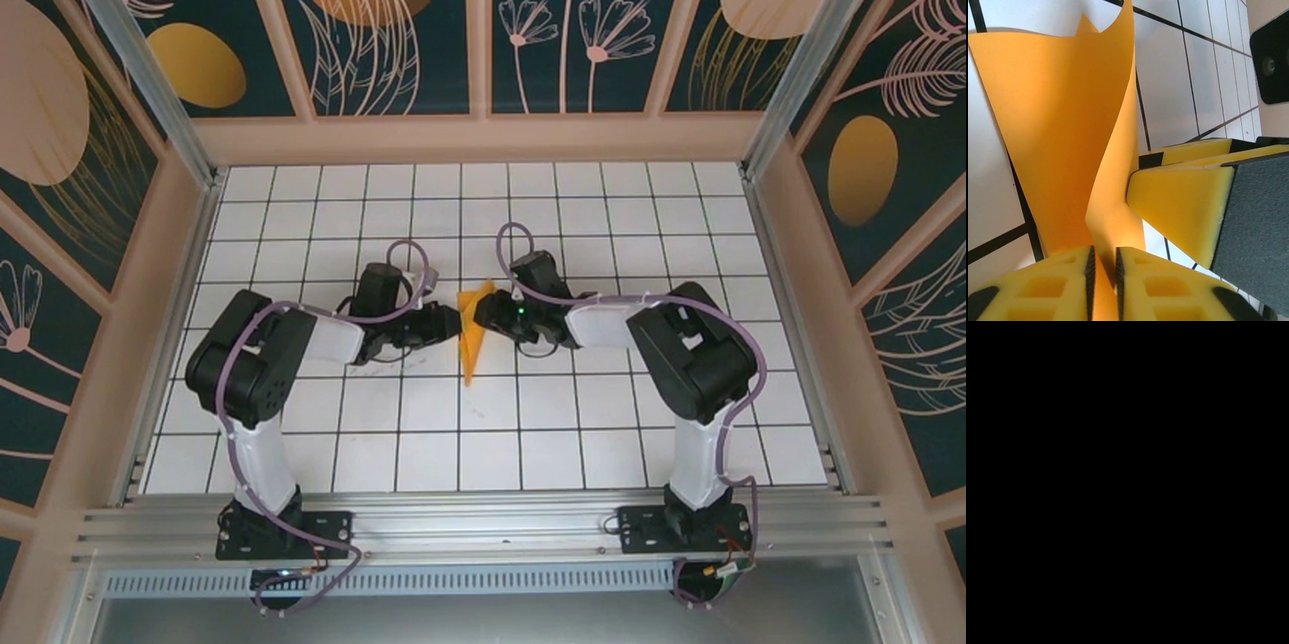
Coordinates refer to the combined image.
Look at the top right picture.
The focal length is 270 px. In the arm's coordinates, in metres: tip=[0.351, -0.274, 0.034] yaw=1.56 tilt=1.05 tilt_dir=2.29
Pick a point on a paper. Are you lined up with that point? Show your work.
Paper: pixel (1056, 120)
Spot straight below the gripper: (1059, 251)
Offset right in the picture ≈ -0.005 m
Offset up in the picture ≈ 0.055 m
Picture right, in the arm's axes = (cos(yaw), sin(yaw)) = (cos(1.56), sin(1.56)) = (0.011, 1.000)
Picture up, in the arm's axes = (-sin(yaw), cos(yaw)) = (-1.000, 0.011)
Move = offset right × picture right + offset up × picture up = -0.005 × (0.011, 1.000) + 0.055 × (-1.000, 0.011) = (-0.055, -0.004) m
New position = tip + move = (0.351, -0.274) + (-0.055, -0.004) = (0.296, -0.278) m
Length of the move = √((-0.055)² + (-0.004)²) = 0.055 m
Lined up (within 0.02 m)? 0.055 ≥ 0.02, so no
